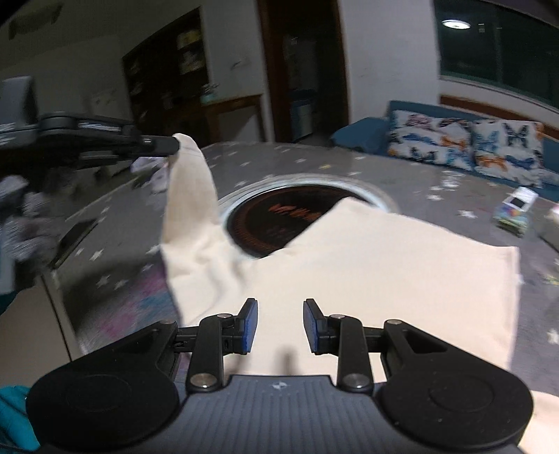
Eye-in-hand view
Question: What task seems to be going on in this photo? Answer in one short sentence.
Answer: A robot arm is lifting or spreading a white garment on a table.

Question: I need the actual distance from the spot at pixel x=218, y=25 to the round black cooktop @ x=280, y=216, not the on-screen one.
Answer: 2984mm

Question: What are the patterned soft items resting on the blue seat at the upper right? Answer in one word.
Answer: cushions

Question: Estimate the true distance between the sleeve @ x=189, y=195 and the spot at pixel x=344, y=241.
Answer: 194mm

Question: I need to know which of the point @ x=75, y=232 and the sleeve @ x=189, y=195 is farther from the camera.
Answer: the point @ x=75, y=232

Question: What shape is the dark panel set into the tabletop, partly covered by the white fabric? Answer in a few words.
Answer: Round, like a disc

